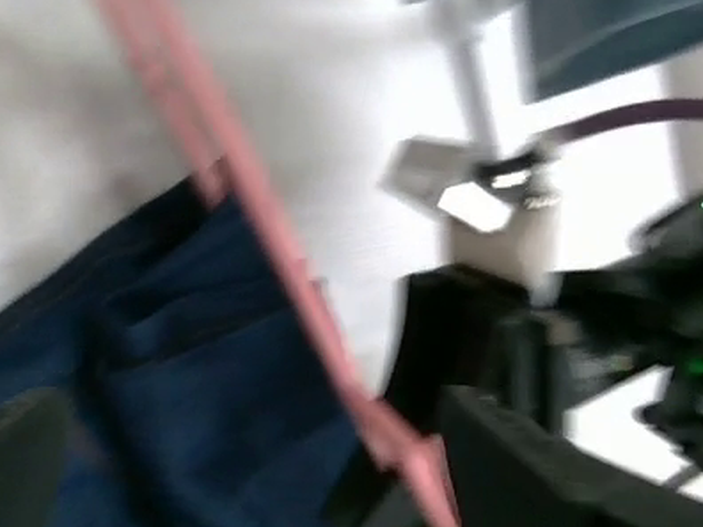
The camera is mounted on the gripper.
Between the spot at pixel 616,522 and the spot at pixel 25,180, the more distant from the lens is the spot at pixel 25,180.
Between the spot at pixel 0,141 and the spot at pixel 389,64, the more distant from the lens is the spot at pixel 389,64.
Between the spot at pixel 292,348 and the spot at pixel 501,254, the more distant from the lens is the spot at pixel 292,348.
